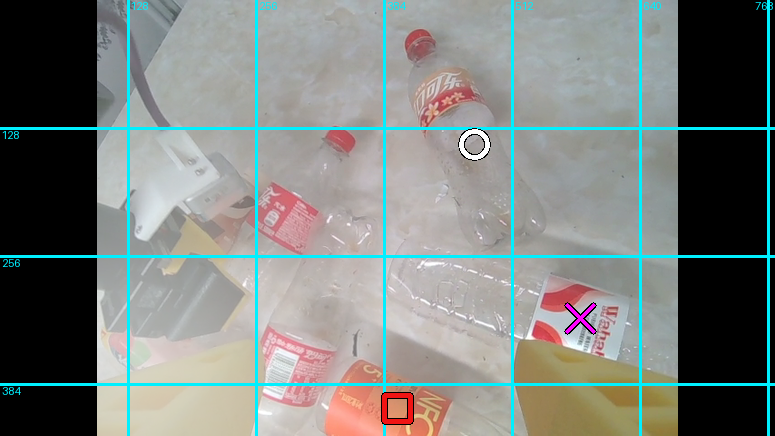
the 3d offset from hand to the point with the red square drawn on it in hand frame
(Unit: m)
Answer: right by 0.01, down by 0.14 and forward by 0.09
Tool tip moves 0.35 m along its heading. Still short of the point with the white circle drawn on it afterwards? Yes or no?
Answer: No
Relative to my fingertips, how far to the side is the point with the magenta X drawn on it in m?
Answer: right by 0.12
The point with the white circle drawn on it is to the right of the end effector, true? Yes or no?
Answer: Yes
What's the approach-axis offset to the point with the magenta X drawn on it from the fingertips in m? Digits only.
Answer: 0.10
